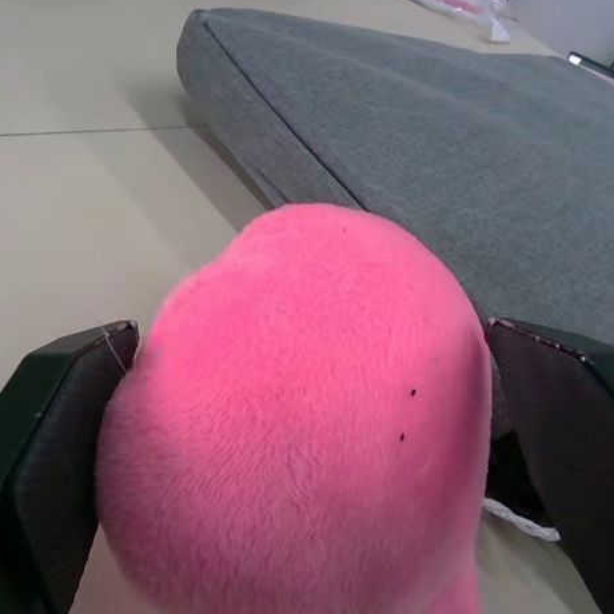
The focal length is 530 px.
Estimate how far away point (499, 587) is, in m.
0.12
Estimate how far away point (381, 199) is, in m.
0.16
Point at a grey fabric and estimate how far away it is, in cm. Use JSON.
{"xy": [551, 192], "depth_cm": 19.1}
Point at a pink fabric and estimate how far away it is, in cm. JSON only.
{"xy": [294, 457], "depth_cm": 7.4}
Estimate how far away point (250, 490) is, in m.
0.07
